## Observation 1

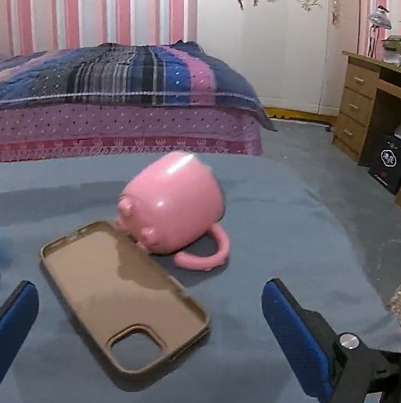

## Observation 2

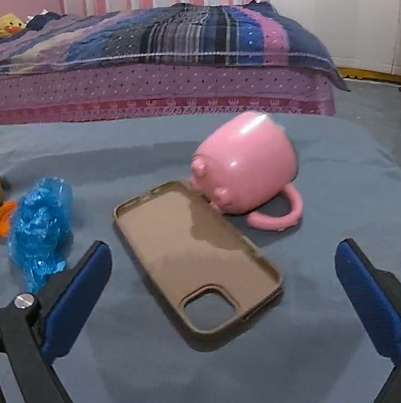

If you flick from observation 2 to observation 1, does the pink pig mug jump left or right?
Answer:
left
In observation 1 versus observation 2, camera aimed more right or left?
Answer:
right
